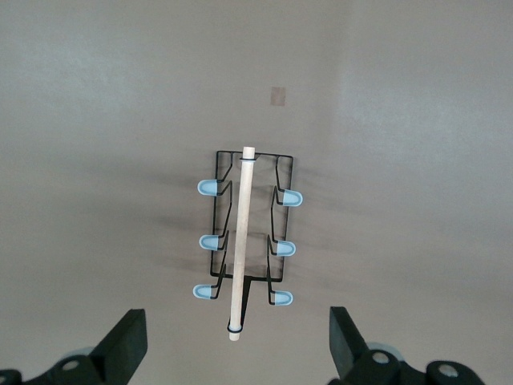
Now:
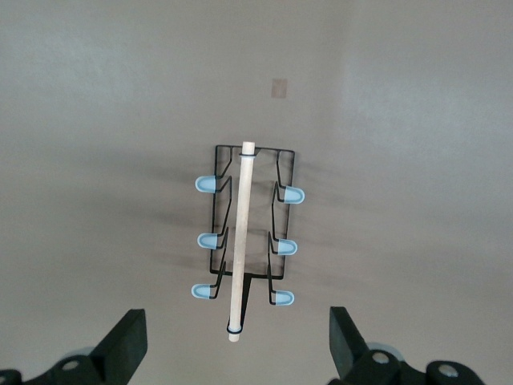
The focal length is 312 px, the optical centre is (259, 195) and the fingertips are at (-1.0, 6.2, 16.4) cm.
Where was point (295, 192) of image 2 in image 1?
[293, 195]
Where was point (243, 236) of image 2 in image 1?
[243, 237]
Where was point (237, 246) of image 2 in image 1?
[238, 247]
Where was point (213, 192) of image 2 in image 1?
[214, 195]
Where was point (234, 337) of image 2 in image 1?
[234, 336]
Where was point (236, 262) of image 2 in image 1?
[237, 263]
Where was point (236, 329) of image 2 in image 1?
[236, 328]
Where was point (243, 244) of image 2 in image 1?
[243, 245]
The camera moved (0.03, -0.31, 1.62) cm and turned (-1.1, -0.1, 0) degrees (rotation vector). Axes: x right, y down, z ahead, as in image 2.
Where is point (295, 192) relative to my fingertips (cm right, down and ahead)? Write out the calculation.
Same point in image 1: (293, 195)
Lens distortion: small
With the camera's turn undone = (293, 195) rotated by (1.1, 0.1, 0) degrees = (294, 189)
Disparity in y = 189 − 192 = -3 px, too small to triangulate
Estimated depth ≈ 38.1 cm
Right of the camera = (x − centre x) × depth / focal length = (295 − 259) × 38.1 / 312 = 4.4 cm
Down from the camera = (y − centre y) × depth / focal length = (192 − 195) × 38.1 / 312 = -0.4 cm
Offset = (right, down, depth) − fingertips = (4.4, -0.4, 38.1) − (-1.0, 6.2, 16.4) = (5.4, -6.6, 21.7) cm
Between the fingers? no
